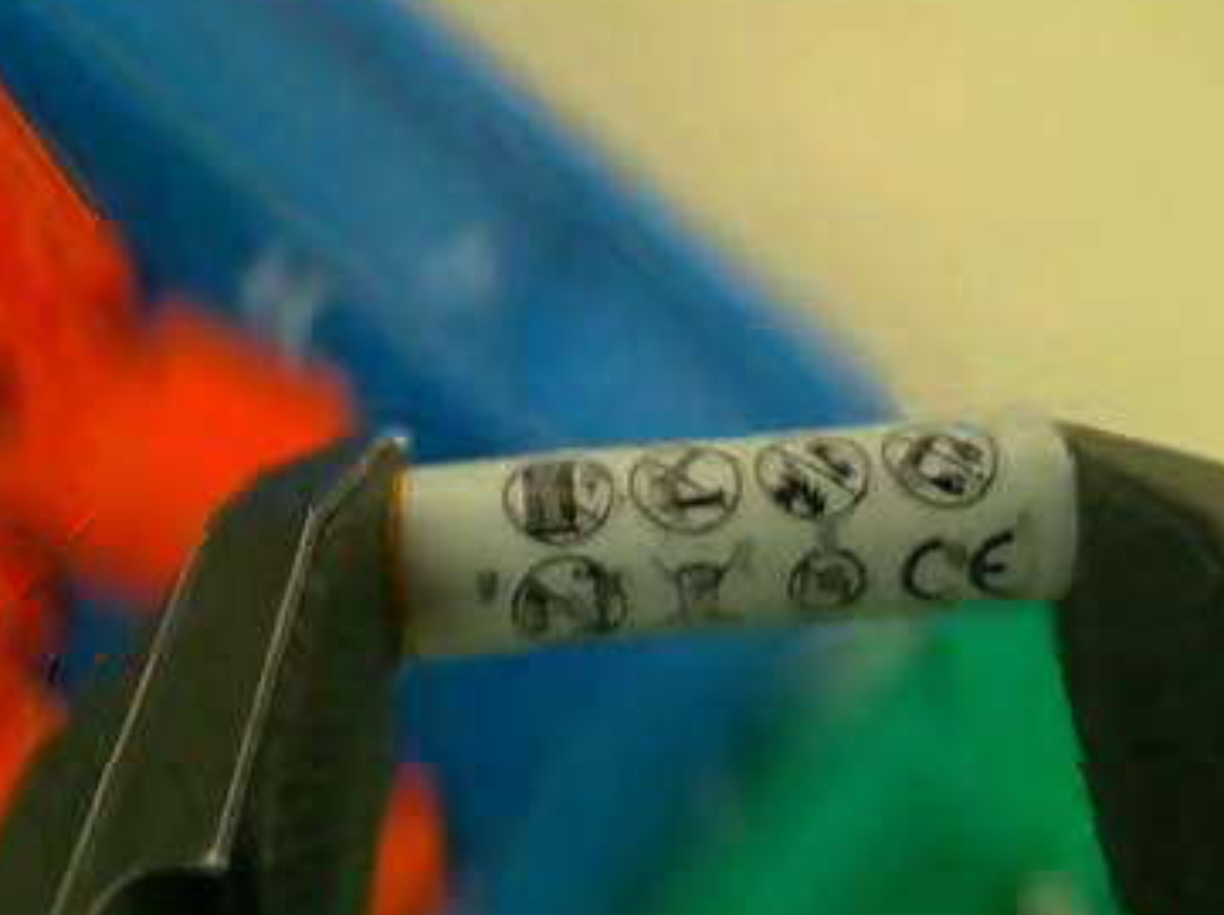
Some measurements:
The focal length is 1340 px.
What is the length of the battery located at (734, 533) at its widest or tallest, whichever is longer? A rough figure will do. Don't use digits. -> forty-four millimetres
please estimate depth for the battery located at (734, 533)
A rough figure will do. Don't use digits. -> eighty-nine millimetres
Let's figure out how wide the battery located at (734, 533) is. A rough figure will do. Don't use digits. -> thirteen millimetres
